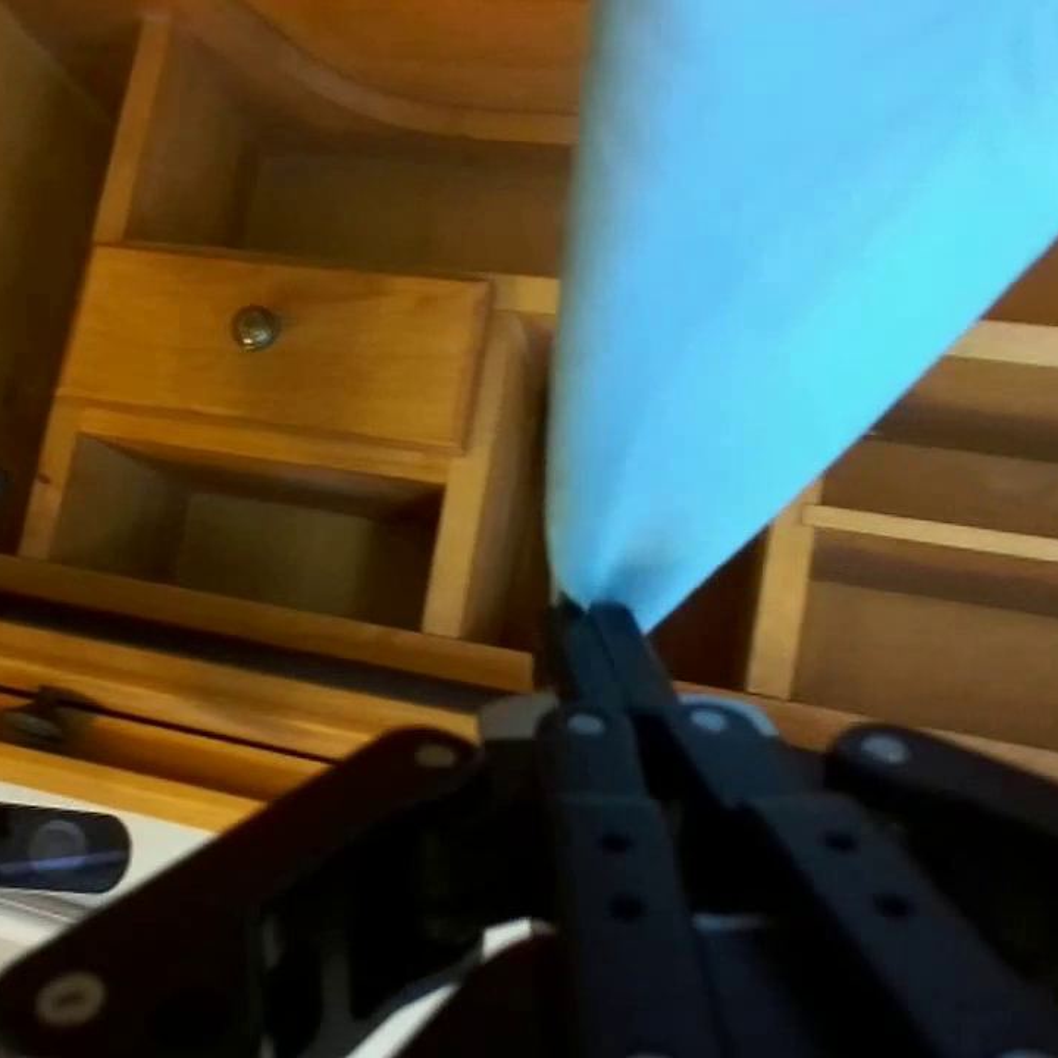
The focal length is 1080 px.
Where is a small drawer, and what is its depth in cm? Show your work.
Position in the image: (328, 350)
Edges: (78, 317), (477, 367)
Size in pixels = √((477 - 78)² + (367 - 317)²) = 402 px
Real size ≈ 20.0 cm
Distance from the camera = focal length · real size / size in pixels = 1080 · 20.0 / 402 = 53.7 cm
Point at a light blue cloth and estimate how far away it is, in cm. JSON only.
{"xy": [851, 152], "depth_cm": 14.1}
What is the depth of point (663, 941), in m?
0.09
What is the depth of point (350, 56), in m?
0.58
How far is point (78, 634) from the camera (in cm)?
48.0
